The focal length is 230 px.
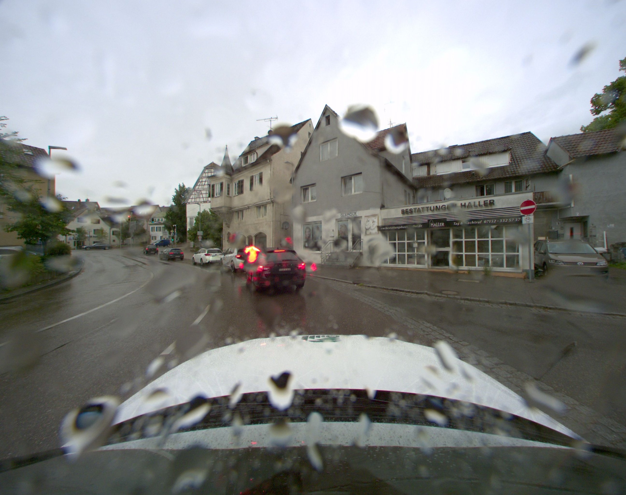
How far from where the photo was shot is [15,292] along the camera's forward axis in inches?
348

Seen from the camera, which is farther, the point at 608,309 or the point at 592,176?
the point at 592,176

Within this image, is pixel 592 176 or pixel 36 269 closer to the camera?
pixel 36 269

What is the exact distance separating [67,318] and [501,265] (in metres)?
15.8

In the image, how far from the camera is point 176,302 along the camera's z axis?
22.4 feet

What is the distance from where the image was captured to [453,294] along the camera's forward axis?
6969 mm

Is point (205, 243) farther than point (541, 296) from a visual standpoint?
Yes

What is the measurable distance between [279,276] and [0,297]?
9.79 m

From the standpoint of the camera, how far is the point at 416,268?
12.9 meters

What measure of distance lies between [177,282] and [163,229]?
7259cm

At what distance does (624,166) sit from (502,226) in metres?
13.1

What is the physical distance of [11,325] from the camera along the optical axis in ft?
28.9

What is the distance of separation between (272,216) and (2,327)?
15679mm

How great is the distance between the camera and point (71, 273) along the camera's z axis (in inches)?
548

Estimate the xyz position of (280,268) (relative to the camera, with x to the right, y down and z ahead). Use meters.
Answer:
(-1.17, 0.68, 7.29)

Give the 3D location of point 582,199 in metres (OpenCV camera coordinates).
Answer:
(18.46, -3.21, 16.28)

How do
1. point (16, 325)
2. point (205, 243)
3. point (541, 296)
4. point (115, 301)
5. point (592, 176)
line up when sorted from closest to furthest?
1. point (541, 296)
2. point (115, 301)
3. point (16, 325)
4. point (592, 176)
5. point (205, 243)

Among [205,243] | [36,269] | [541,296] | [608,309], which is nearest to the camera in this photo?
[608,309]

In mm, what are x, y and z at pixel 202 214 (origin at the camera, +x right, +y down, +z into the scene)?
(-21488, -5820, 43673)

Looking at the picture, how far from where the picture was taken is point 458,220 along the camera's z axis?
11496 millimetres

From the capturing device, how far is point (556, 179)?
17.8 meters

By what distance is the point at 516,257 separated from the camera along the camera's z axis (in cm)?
1046

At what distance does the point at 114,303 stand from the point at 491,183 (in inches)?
999
